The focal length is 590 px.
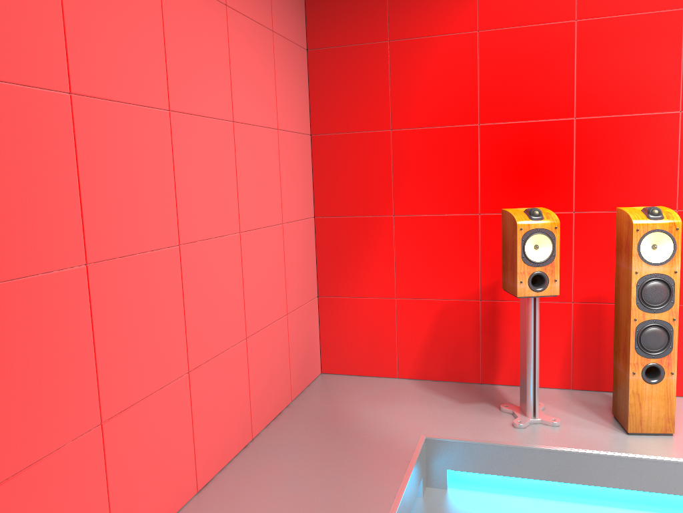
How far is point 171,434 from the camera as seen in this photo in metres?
2.20

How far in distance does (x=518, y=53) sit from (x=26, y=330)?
274cm

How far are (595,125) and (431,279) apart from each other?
1217 mm

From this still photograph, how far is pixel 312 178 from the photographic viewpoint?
3.63 m

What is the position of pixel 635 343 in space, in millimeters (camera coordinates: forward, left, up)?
(2682, -1332, -395)

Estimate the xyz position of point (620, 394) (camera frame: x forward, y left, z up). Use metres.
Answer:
(2.83, -1.34, -0.66)

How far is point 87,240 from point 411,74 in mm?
2209

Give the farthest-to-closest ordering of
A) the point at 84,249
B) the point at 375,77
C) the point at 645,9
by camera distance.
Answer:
the point at 375,77 > the point at 645,9 > the point at 84,249

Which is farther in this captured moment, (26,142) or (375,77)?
(375,77)

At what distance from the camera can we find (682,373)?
10.4 feet

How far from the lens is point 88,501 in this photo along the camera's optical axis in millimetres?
1784

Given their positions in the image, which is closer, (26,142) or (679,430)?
(26,142)

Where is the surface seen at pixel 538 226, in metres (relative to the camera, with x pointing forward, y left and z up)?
(2.75, -0.92, 0.14)

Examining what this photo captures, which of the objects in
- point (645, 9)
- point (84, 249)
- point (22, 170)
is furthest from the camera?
point (645, 9)

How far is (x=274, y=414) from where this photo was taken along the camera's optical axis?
309 cm

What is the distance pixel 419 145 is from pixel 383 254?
2.21 feet

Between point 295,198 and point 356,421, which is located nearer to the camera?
point 356,421

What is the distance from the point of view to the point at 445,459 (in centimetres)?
279

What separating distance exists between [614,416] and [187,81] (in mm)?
2532

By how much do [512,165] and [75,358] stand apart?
2.45 meters

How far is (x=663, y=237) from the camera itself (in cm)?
262

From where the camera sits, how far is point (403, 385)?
351cm

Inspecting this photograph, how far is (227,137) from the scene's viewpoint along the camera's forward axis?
260cm
